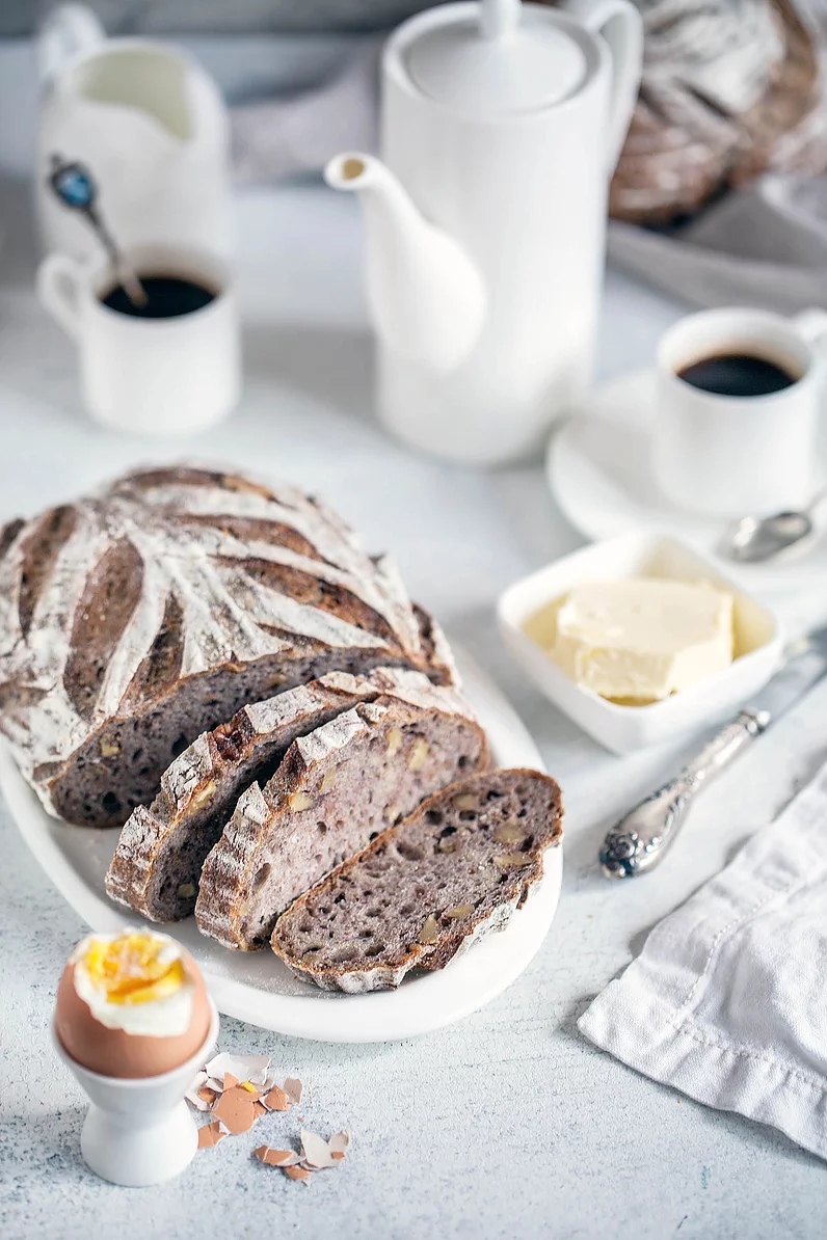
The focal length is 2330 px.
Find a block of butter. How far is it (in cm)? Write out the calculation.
Location: (643, 637)
Edge pixels: (555, 643), (731, 630)
Apparent size = sqrt((731 - 555)**2 + (643 - 630)**2) = 176 px
Actual size ~ 6.4 cm
Distance from the camera = focal length * actual size / apparent size = 2330 * 6.4 / 176 = 84.7 cm
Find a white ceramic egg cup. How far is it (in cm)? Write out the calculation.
Location: (139, 1119)
Edge pixels: (102, 1176), (216, 1009)
Apparent size = sqrt((216 - 102)**2 + (1176 - 1009)**2) = 202 px
Actual size ~ 6.1 cm
Distance from the camera = focal length * actual size / apparent size = 2330 * 6.1 / 202 = 70.4 cm
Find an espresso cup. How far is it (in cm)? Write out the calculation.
Location: (149, 350)
Edge pixels: (47, 258), (229, 409)
Apparent size = sqrt((229 - 47)**2 + (409 - 258)**2) = 236 px
Actual size ~ 9.8 cm
Distance from the camera = focal length * actual size / apparent size = 2330 * 9.8 / 236 = 96.8 cm
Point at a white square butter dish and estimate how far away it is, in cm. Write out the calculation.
Location: (673, 707)
Edge pixels: (498, 608), (773, 672)
Apparent size = sqrt((773 - 498)**2 + (672 - 608)**2) = 282 px
Actual size ~ 10.3 cm
Distance from the camera = focal length * actual size / apparent size = 2330 * 10.3 / 282 = 85.1 cm
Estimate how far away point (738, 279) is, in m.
1.036
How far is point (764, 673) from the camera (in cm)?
84.2
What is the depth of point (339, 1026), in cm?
72.2
